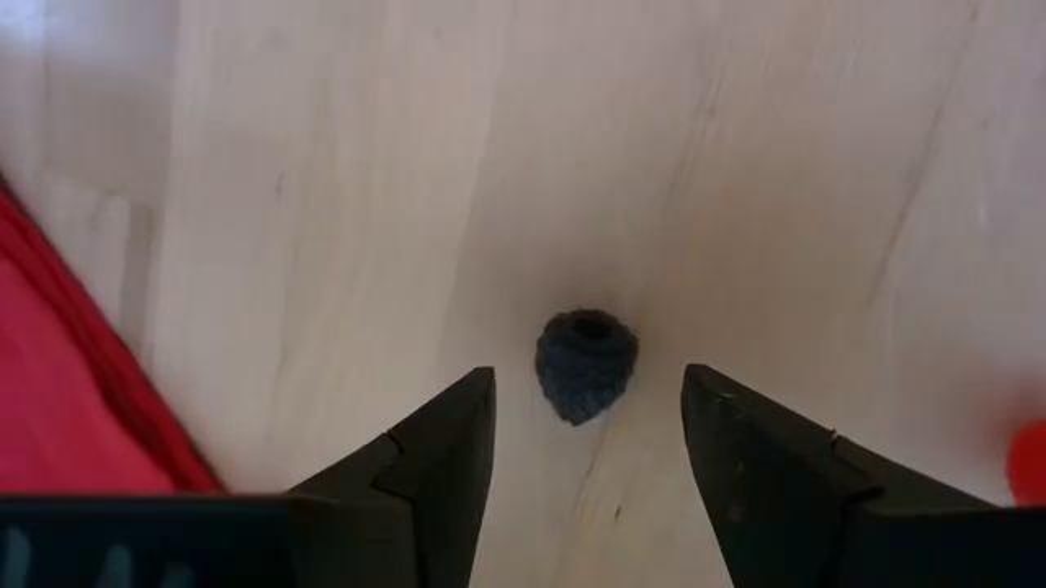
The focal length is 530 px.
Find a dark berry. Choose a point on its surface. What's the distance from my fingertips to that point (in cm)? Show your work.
Where the fingertips would meet: pixel (576, 391), depth ≈ 11.0 cm
Dark berry: pixel (584, 363), depth ≈ 11.5 cm
Forward = object depth − fingertip depth = 11.5 − 11.0 = 0.5 cm
Right of the fingertips ≈ 0.2 cm
Down from the fingertips ≈ -0.5 cm
Distance = √(forward² + right² + down²) = √(0.5² + 0.2² + (-0.5)²) = 0.7 cm
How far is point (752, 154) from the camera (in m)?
0.114
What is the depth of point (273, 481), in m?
0.159
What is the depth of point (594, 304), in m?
0.128
